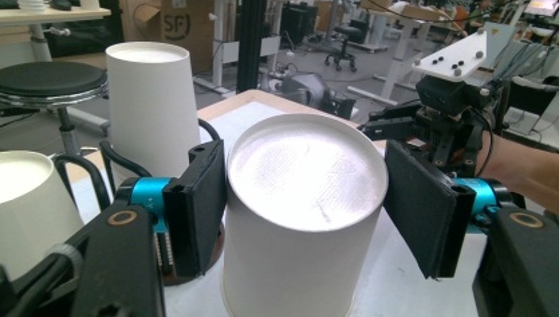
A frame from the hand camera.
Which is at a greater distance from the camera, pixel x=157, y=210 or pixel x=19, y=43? Pixel x=19, y=43.
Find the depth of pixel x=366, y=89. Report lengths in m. Approximately 2.88 meters.
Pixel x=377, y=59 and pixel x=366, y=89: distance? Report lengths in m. Approximately 1.48 meters.
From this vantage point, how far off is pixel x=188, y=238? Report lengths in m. Approximately 0.08 meters.
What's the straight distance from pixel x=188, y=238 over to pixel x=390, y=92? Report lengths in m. Approximately 2.81 meters.
